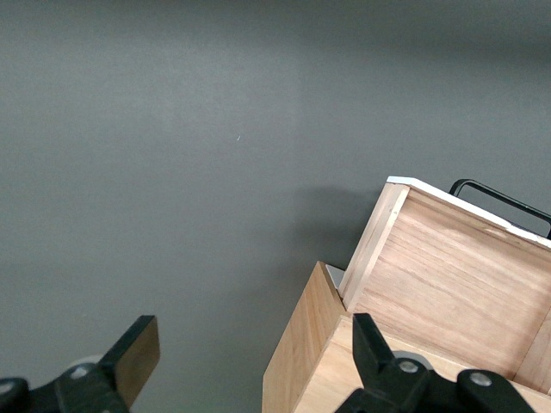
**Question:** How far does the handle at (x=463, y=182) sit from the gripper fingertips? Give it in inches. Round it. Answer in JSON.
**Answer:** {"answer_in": 15}

